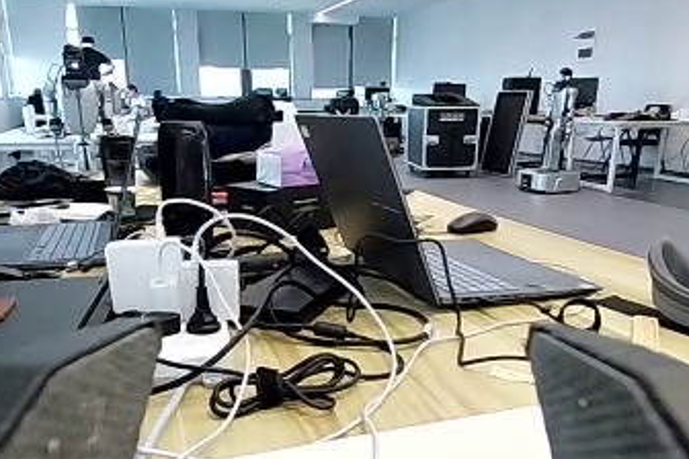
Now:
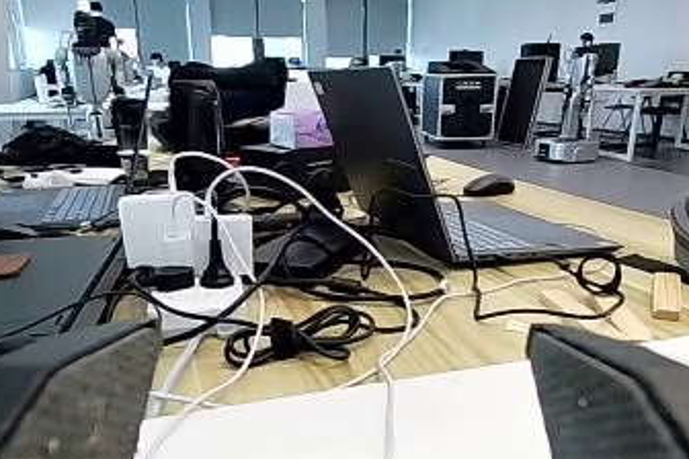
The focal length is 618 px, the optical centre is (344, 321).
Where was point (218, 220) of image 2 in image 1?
[204, 266]
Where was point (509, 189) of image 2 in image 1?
[492, 227]
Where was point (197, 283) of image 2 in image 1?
[184, 330]
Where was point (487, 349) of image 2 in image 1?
[471, 397]
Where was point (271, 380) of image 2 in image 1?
[257, 431]
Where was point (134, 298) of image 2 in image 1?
hidden
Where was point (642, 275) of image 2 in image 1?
[622, 318]
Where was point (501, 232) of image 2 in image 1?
[484, 273]
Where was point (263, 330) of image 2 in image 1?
[249, 379]
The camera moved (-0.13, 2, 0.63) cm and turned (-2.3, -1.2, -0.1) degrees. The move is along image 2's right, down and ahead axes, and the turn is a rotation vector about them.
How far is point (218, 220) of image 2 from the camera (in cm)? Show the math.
In image 1: (204, 266)
Lens distortion: small
Corrected for the turn = (204, 266) rotated by (2.3, 1.2, 0.1) degrees = (217, 241)
Shift in y = 241 - 220 = 21 px
Pixels from centre = 241 - 321 = -80 px
Depth = (focal length × move down - pixels from centre × move ahead) / shift = (618 × 2 - (-80) × 0.63) / 21 = (1236 - (-50.4)) / 21 = 1286.4 / 21 = 61.3 cm
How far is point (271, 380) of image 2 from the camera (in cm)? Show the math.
In image 1: (257, 431)
Lens distortion: small
Corrected for the turn = (257, 431) rotated by (2.3, 1.2, 0.1) degrees = (271, 405)
Shift in y = 405 - 380 = 25 px
Pixels from centre = 405 - 321 = 84 px
Depth = (focal length × move down - pixels from centre × move ahead) / shift = (618 × 2 - 84 × 0.63) / 25 = (1236 - 52.92) / 25 = 1183.08 / 25 = 47.3 cm
